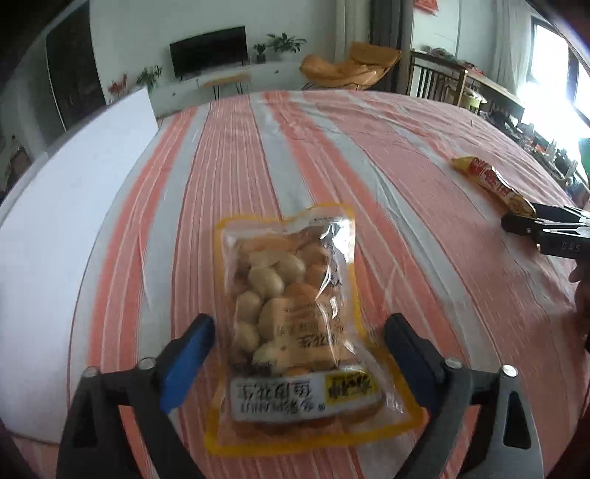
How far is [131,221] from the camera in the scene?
171 millimetres

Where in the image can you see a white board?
(74,206)

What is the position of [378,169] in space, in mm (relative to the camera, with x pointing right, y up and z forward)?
(78, 83, 203)

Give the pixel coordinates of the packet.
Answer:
(490,181)

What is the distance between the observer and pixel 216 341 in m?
0.110

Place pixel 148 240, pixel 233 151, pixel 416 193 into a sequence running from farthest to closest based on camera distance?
pixel 233 151 > pixel 416 193 > pixel 148 240

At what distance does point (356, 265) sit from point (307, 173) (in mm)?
104

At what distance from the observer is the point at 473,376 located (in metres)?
0.052

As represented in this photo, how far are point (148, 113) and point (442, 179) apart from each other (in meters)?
0.451

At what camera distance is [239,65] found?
6.003 feet

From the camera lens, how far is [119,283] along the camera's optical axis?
13.1 centimetres

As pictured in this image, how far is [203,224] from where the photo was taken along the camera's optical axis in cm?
16.3

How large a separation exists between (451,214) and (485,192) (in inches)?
3.68

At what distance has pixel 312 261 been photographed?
11.4 cm

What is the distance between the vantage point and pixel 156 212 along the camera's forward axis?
175 mm

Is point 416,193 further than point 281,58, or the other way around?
point 281,58

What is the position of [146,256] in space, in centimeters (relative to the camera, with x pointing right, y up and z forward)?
(-11.5, -0.2, 14.6)

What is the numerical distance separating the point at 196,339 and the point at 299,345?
1.82 inches

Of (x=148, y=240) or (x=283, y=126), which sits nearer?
(x=148, y=240)
